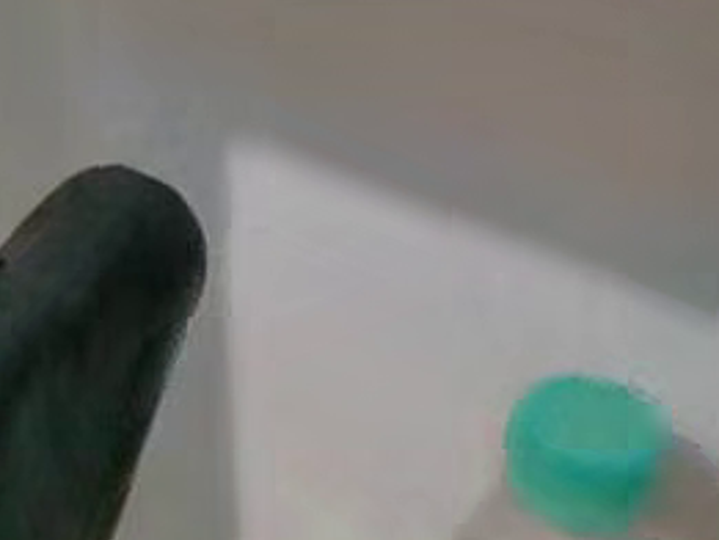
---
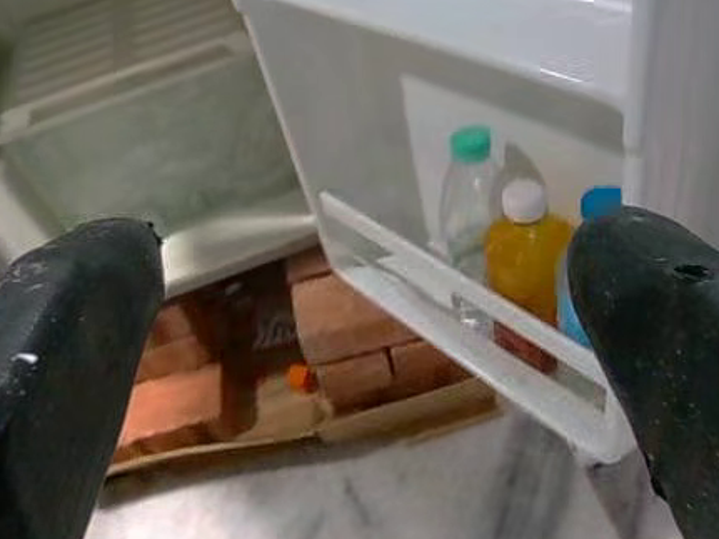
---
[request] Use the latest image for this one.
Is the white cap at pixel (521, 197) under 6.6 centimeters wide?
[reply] yes
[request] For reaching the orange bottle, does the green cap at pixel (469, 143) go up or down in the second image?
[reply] down
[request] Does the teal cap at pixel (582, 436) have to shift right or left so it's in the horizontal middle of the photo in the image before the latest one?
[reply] left
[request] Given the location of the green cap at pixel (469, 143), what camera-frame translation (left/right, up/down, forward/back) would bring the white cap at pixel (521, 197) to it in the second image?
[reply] 3.3 centimeters to the left / 3.9 centimeters up / 1.7 centimeters forward
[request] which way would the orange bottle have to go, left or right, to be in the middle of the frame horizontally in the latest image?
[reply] left
